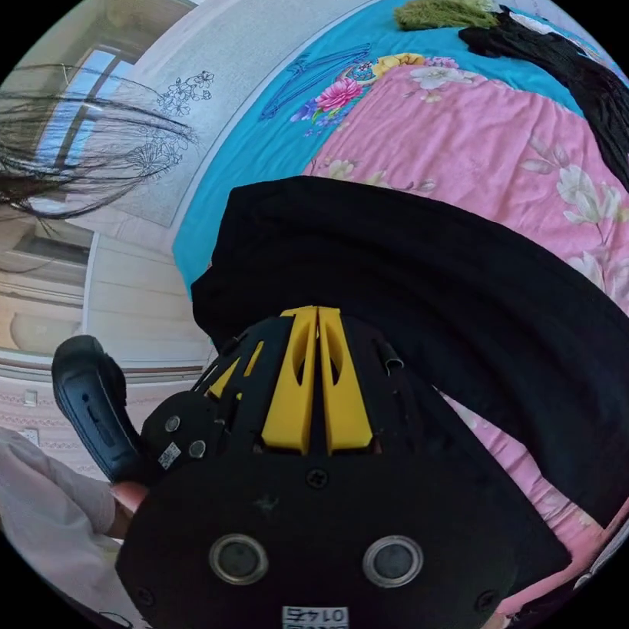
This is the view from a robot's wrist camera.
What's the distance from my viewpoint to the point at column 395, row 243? 24.4 centimeters
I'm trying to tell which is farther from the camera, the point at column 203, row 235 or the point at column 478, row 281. the point at column 203, row 235
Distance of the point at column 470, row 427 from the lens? 19.4 centimeters
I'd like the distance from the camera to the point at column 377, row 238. 25.7 centimeters
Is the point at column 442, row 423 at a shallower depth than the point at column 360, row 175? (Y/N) Y
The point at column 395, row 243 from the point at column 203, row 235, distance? 59.0 centimeters
